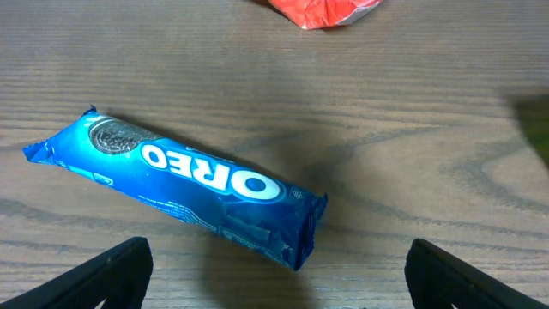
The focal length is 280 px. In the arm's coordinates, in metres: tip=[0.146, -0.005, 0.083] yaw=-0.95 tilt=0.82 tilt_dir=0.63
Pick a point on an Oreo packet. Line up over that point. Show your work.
Oreo packet: pixel (207, 190)
Spot straight below the gripper: (275, 256)
Gap right in the image ≈ -0.040 m
Gap up in the image ≈ 0.036 m
Image right, in the arm's axes = (cos(yaw), sin(yaw)) = (cos(-0.95), sin(-0.95)) = (0.582, -0.813)
Image up, in the arm's axes = (-sin(yaw), cos(yaw)) = (0.813, 0.582)
Move = gap right * image right + gap up * image up = -0.040 * (0.582, -0.813) + 0.036 * (0.813, 0.582) = (0.006, 0.053) m
Goal = tip + move = (0.146, -0.005) + (0.006, 0.053) = (0.152, 0.048) m
Distance to move = sqrt(0.006^2 + 0.053^2) = 0.053 m
Lined up before the move (within 0.02 m)? 0.053 >= 0.02, so no
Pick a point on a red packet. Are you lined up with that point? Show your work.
Red packet: pixel (313, 14)
Spot straight below the gripper: (275, 256)
Gap right in the image ≈ 0.031 m
Gap up in the image ≈ 0.196 m
Image right, in the arm's axes = (cos(yaw), sin(yaw)) = (cos(-0.95), sin(-0.95)) = (0.582, -0.813)
Image up, in the arm's axes = (-sin(yaw), cos(yaw)) = (0.813, 0.582)
Move = gap right * image right + gap up * image up = 0.031 * (0.582, -0.813) + 0.196 * (0.813, 0.582) = (0.177, 0.089) m
Goal = tip + move = (0.146, -0.005) + (0.177, 0.089) = (0.323, 0.084) m
Distance to move = sqrt(0.177^2 + 0.089^2) = 0.198 m
Lined up (within 0.02 m)? 0.198 >= 0.02, so no
